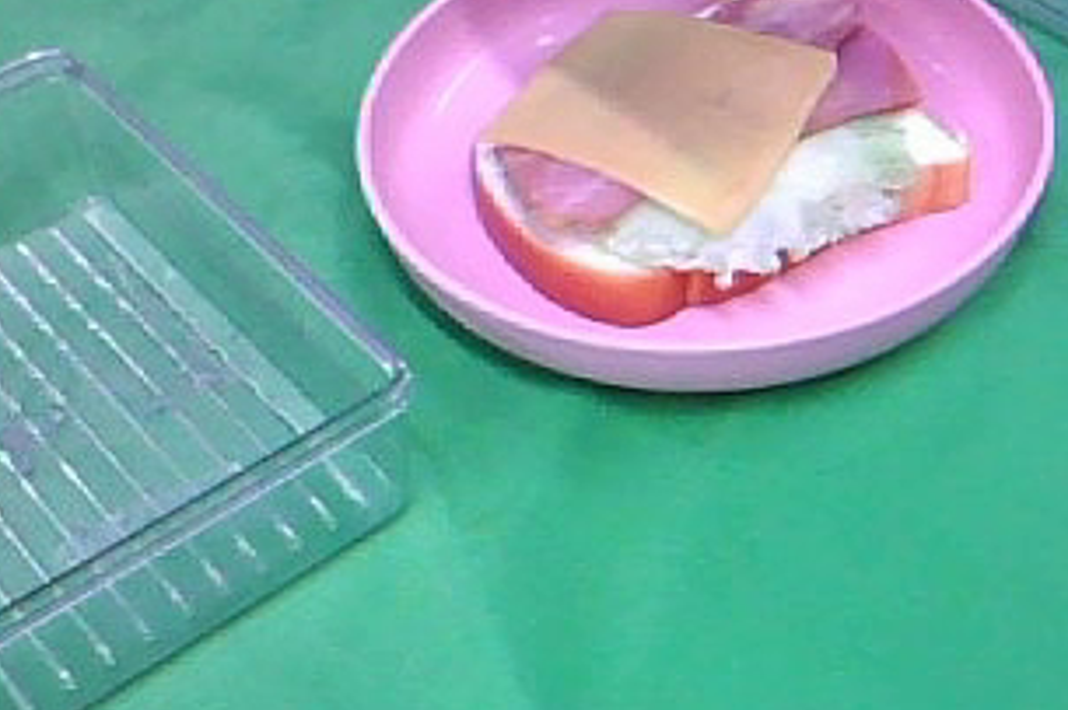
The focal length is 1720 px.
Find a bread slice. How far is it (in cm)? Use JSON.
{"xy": [880, 169], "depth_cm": 51.3}
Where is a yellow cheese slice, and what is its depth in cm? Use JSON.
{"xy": [688, 106], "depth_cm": 52.2}
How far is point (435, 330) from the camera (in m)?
0.509
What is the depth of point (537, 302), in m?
0.507
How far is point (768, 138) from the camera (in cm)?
51.4
